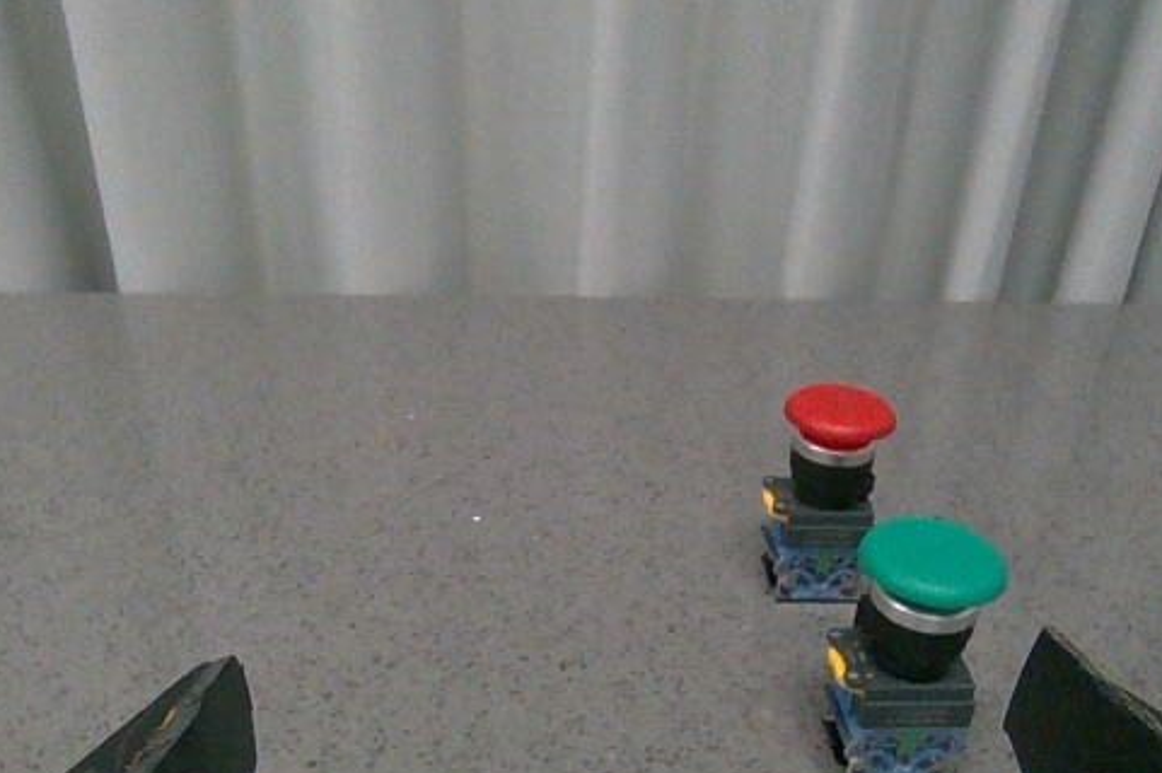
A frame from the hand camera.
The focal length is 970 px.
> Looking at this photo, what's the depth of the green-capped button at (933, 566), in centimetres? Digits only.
25.9
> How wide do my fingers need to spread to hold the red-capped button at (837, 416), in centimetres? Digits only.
3.7
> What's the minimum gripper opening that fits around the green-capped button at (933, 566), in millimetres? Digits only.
37
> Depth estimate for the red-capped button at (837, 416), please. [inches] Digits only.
13.3
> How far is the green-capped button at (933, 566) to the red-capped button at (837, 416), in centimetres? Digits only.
9.1
